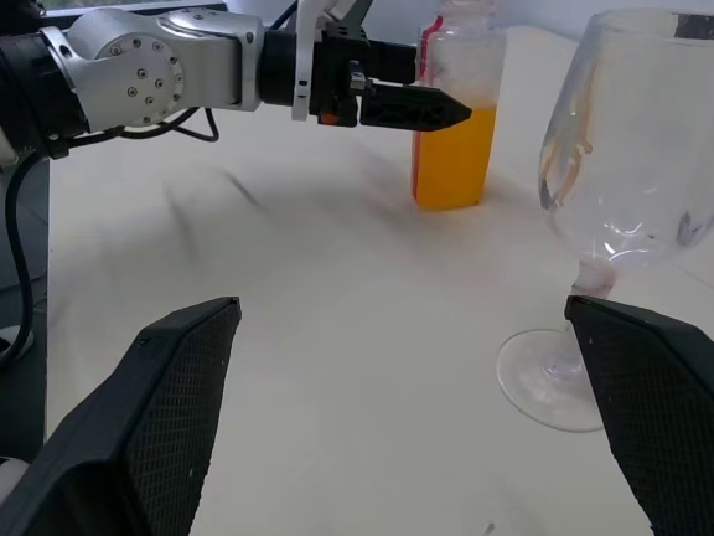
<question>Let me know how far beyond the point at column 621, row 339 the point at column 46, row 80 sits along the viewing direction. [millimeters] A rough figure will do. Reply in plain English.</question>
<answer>My estimate is 183 mm.</answer>
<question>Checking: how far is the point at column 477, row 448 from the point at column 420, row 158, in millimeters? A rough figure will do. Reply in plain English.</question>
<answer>Roughly 216 mm in a straight line.</answer>
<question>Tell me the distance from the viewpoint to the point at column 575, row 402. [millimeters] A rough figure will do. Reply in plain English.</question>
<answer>Its depth is about 251 mm.</answer>
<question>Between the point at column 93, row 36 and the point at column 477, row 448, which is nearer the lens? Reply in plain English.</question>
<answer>The point at column 477, row 448, it seems.</answer>
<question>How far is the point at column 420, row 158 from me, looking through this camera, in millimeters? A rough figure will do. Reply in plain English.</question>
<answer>Roughly 367 mm from the viewpoint.</answer>
